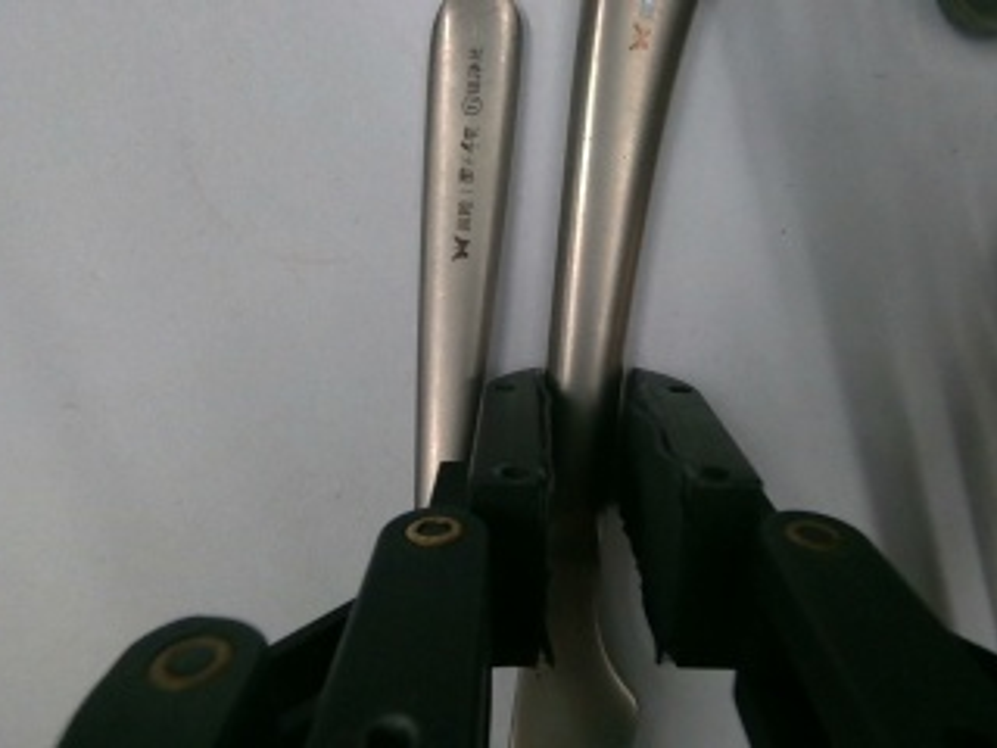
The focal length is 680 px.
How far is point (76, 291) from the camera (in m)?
0.10
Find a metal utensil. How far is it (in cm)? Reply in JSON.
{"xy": [456, 244], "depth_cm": 9.9}
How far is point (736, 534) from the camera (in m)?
0.07
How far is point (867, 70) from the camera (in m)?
0.10
